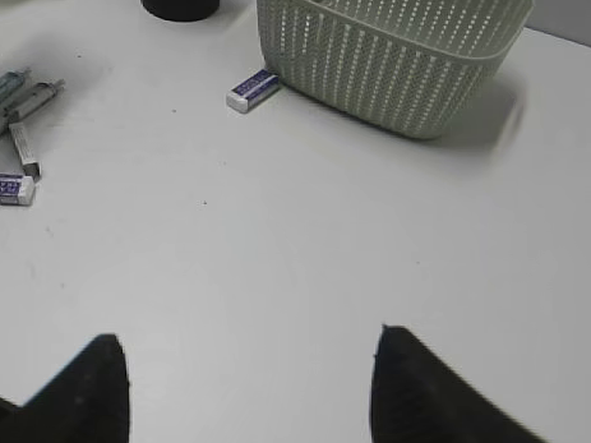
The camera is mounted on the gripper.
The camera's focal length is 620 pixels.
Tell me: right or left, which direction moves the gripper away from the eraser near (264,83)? Left.
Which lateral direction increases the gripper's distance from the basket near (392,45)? Left.
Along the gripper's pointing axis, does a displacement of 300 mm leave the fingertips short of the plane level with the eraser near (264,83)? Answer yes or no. Yes.
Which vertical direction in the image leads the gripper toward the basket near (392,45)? Up.
